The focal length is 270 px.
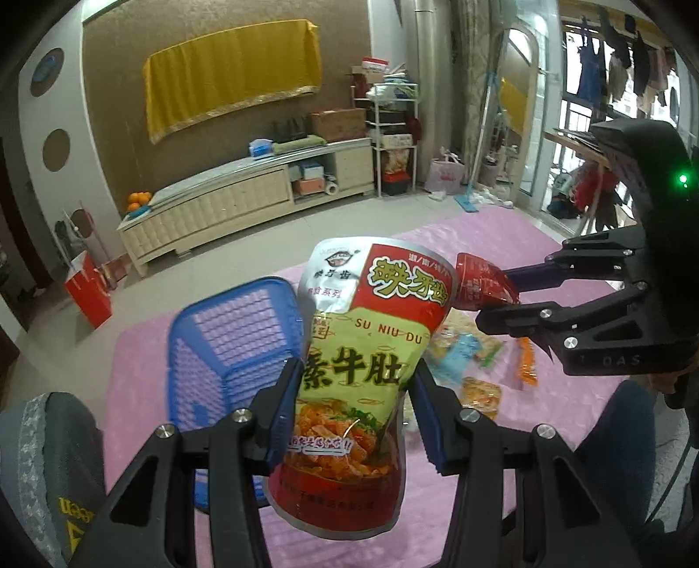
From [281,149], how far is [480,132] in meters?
1.417

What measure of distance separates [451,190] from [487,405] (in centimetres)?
182.7

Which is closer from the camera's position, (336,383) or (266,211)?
(336,383)

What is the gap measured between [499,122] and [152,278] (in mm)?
3072

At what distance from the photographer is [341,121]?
4.911 ft

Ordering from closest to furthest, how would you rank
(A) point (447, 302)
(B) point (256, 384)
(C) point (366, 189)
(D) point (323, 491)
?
(D) point (323, 491)
(A) point (447, 302)
(B) point (256, 384)
(C) point (366, 189)

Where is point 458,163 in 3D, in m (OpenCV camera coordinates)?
(0.780, -0.873, 1.686)

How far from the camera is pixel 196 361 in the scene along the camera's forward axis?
1.034ft

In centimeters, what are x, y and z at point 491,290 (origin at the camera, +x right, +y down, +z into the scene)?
(8.5, 0.4, 14.5)

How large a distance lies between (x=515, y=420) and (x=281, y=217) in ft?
5.512

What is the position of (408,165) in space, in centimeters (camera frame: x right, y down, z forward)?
(42.0, -85.9, 177.7)

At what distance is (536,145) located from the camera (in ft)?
4.479

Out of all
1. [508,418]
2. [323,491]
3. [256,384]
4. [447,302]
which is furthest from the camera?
[256,384]

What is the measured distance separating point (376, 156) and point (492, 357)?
1.643 metres

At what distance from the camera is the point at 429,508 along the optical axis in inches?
8.62

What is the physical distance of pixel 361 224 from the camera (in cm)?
156.2

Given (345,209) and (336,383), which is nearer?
(336,383)

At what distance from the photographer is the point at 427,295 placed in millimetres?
115

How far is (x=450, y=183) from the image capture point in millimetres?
1776

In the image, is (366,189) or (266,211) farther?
(366,189)

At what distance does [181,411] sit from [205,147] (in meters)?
1.797

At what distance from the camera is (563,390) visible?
11.76 inches

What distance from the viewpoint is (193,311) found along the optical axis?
0.318 metres
